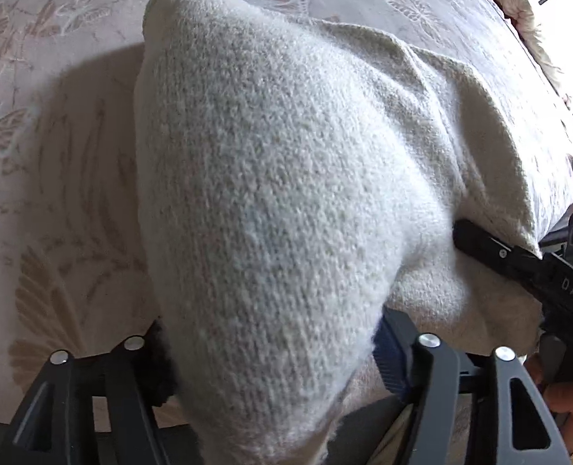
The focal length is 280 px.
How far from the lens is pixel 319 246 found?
7.1 cm

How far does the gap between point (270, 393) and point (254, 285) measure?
3.0 cm

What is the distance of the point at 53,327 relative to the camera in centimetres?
10.5

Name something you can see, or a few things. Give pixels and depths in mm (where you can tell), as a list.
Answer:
- butterfly-patterned bedspread (7, 122)
- fuzzy cream knit sweater (281, 191): 71 mm

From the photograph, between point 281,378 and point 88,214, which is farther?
point 88,214

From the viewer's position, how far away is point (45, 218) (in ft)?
0.371

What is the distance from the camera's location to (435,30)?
0.964 ft

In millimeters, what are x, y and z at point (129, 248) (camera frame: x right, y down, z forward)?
(-81, 9, 128)

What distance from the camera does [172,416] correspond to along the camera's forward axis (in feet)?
0.425

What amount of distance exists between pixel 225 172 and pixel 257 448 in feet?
0.268

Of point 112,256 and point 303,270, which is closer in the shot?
point 303,270

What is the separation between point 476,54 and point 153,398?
58.7 centimetres

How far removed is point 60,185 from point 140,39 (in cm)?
12.2

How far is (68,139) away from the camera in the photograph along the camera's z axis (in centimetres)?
12.4

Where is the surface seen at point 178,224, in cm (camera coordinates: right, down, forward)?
(-2.9, -0.2, 7.2)

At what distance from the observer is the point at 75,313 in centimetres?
11.2

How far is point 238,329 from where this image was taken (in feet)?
0.213

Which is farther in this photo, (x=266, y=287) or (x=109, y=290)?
(x=109, y=290)
